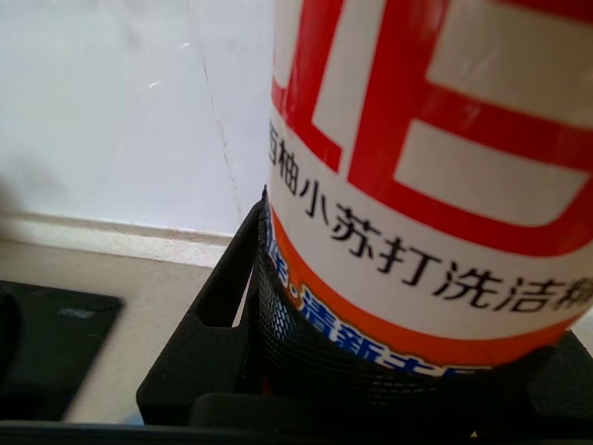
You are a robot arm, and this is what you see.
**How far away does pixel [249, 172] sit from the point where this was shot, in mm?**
372 millimeters

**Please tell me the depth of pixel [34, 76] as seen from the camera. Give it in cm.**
33.1 centimeters

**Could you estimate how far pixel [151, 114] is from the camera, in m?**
0.340 meters

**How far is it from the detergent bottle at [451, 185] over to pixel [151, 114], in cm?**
33.5 centimeters

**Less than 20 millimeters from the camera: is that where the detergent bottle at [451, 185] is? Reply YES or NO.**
NO

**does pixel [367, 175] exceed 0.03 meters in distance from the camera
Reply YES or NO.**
YES

